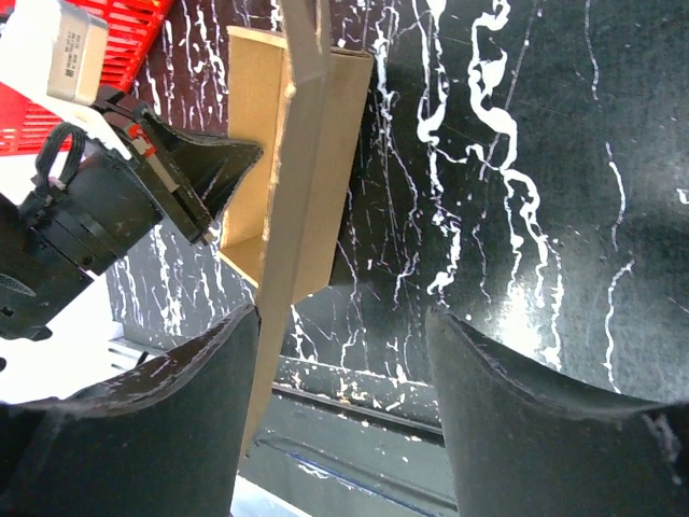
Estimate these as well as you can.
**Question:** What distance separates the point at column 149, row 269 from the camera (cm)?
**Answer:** 60.6 centimetres

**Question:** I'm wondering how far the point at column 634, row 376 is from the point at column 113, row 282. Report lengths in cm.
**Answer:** 74.1 centimetres

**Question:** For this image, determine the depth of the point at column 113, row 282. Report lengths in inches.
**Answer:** 28.1 inches

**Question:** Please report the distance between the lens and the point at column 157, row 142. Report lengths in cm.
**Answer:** 24.7 centimetres

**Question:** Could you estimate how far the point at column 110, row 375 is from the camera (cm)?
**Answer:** 78.7 centimetres

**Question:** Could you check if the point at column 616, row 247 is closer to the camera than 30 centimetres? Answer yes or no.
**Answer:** yes

